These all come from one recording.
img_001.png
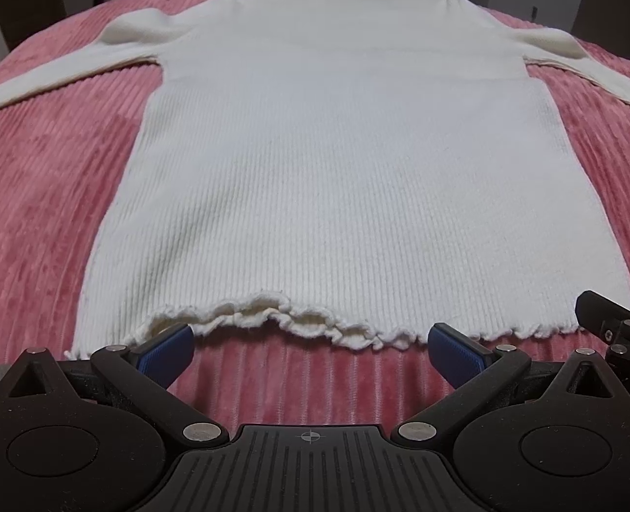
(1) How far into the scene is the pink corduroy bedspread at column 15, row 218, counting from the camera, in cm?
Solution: roughly 23.6 centimetres
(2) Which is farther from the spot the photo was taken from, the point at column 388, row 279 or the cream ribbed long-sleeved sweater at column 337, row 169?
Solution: the cream ribbed long-sleeved sweater at column 337, row 169
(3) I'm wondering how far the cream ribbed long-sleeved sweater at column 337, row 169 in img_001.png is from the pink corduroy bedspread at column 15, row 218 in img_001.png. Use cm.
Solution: roughly 27.6 centimetres
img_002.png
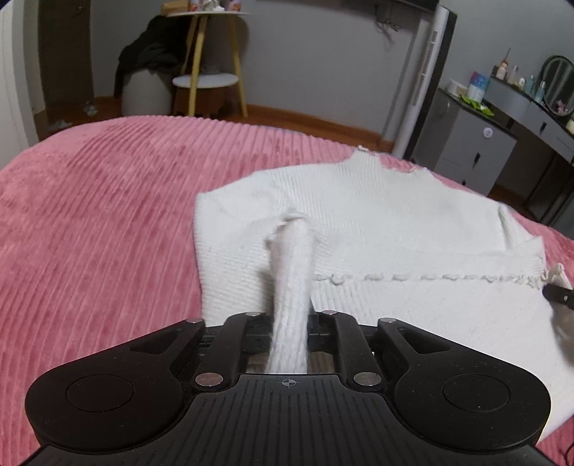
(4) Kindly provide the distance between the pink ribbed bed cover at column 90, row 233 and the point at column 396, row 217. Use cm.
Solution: roughly 31.4 centimetres
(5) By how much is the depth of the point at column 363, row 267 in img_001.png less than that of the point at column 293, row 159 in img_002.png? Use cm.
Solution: 12.1 centimetres
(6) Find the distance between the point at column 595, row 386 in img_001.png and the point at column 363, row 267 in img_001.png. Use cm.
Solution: roughly 15.1 centimetres
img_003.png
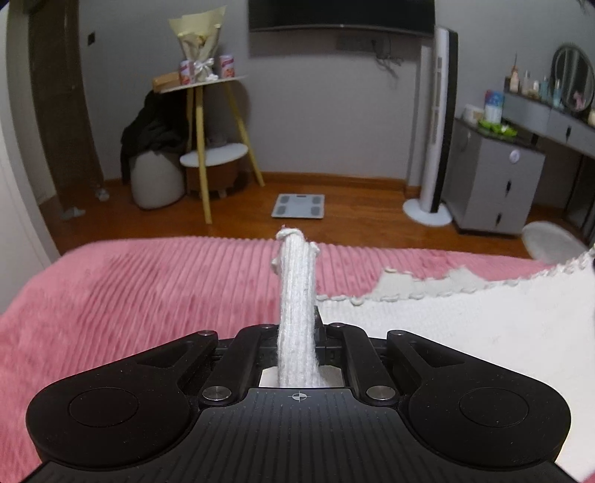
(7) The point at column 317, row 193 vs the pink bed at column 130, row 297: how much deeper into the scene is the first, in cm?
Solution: roughly 133.4 centimetres
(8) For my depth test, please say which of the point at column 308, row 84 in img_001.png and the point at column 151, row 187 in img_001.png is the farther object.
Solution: the point at column 308, row 84 in img_001.png
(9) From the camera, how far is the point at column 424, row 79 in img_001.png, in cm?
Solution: roughly 31.3 centimetres
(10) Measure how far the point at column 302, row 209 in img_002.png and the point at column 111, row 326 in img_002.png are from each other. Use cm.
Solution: roughly 19.6 centimetres
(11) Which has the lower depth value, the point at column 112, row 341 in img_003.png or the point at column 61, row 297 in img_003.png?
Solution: the point at column 112, row 341 in img_003.png
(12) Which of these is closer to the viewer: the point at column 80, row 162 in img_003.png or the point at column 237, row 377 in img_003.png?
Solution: the point at column 237, row 377 in img_003.png
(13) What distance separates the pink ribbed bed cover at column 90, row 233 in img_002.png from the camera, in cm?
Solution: roughly 20.8 centimetres
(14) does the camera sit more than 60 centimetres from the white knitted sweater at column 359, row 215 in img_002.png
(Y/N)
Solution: N
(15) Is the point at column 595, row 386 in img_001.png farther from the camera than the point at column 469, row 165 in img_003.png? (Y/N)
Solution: N
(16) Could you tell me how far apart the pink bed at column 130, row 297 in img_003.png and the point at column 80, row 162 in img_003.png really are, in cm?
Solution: roughly 248.6 centimetres
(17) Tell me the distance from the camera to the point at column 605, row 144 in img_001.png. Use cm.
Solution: roughly 28.6 centimetres
